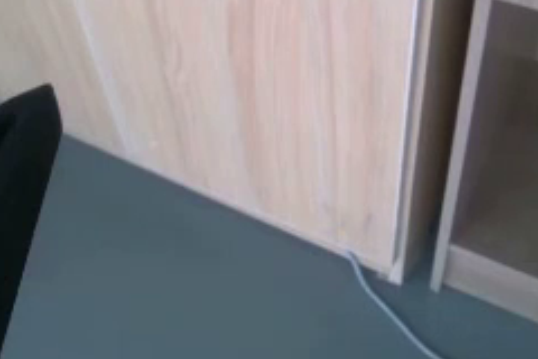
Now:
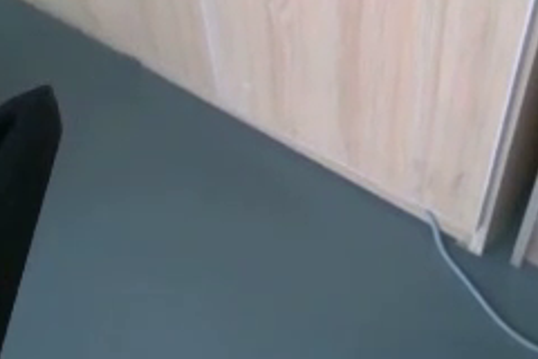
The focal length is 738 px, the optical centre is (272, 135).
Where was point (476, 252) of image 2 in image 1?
[396, 282]
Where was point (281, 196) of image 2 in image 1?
[201, 247]
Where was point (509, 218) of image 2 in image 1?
[422, 249]
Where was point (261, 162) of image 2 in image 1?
[178, 215]
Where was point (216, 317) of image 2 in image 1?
out of view
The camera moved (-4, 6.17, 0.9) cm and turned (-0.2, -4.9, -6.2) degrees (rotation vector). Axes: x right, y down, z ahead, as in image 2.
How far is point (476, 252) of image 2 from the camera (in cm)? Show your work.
In image 1: (396, 282)
Lens distortion: small
With the camera's turn undone = (396, 282) rotated by (0.2, 4.9, 6.2) degrees = (445, 298)
Parallax in y = 298 − 252 = 46 px
Pixels from centre = 298 − 135 = 163 px
Depth = (focal length × move down − pixels from centre × move ahead) / parallax = (738 × 6.17 − 163 × 0.9) / 46 = (4553.46 − 146.7) / 46 = 4406.76 / 46 = 95.8 cm
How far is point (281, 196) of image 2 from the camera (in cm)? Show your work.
In image 1: (201, 247)
Lens distortion: small
With the camera's turn undone = (201, 247) rotated by (0.2, 4.9, 6.2) degrees = (253, 239)
Parallax in y = 239 − 196 = 43 px
Pixels from centre = 239 − 135 = 104 px
Depth = (focal length × move down − pixels from centre × move ahead) / parallax = (738 × 6.17 − 104 × 0.9) / 43 = (4553.46 − 93.6) / 43 = 4459.86 / 43 = 103.7 cm
